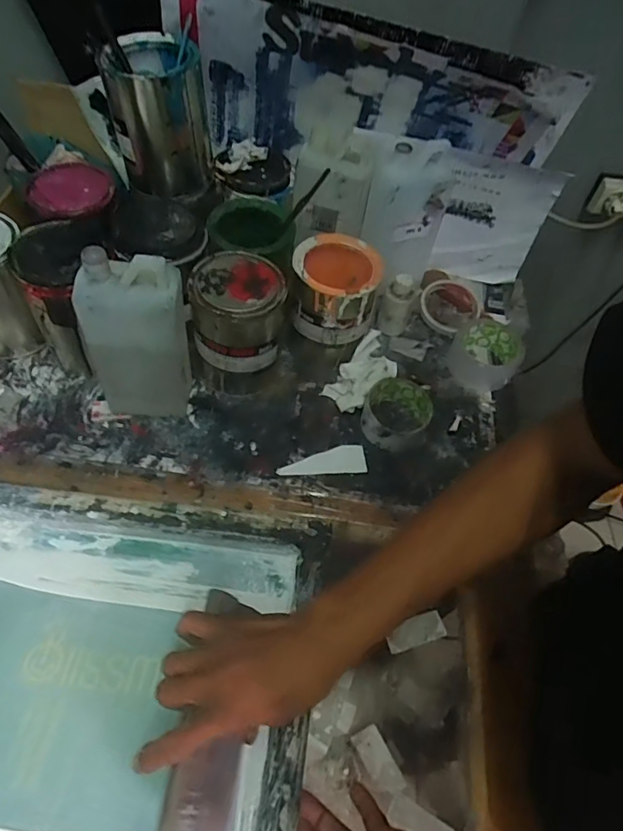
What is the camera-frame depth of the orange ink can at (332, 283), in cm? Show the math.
Edge pixels: (337, 233), (337, 347)
True span parallel to the image plane ≈ 14.4 cm
Span in the image = 347 - 233 = 114 px
Focal length ≈ 520 px
Depth = focal length × true span / span in the image = 520 × 14.4 / 114 = 65.7 cm
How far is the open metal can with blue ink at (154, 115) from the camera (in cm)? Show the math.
Edge pixels: (144, 33), (172, 198)
True span parallel to the image plane ≈ 19.9 cm
Span in the image = √((172 - 144)² + (198 - 33)²) = 167 px
Depth = focal length × true span / span in the image = 520 × 19.9 / 167 = 62.0 cm
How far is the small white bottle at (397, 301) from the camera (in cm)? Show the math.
Edge pixels: (407, 273), (386, 335)
True span parallel to the image plane ≈ 8.9 cm
Span in the image = √((407 - 386)² + (335 - 273)²) = 65 px
Depth = focal length × true span / span in the image = 520 × 8.9 / 65 = 71.2 cm
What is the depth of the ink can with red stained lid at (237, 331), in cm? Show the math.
Edge pixels: (237, 250), (237, 394)
True span parallel to the image plane ≈ 17.7 cm
Span in the image = 394 - 250 = 144 px
Depth = focal length × true span / span in the image = 520 × 17.7 / 144 = 63.9 cm
